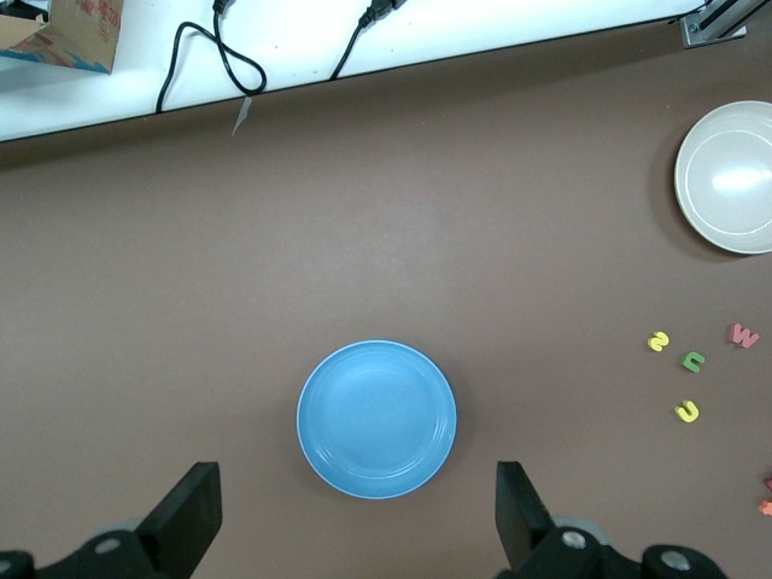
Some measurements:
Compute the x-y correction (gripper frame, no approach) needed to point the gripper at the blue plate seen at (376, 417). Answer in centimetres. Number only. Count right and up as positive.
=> -0.7, -13.3
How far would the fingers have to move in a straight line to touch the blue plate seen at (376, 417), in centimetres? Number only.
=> 44.4
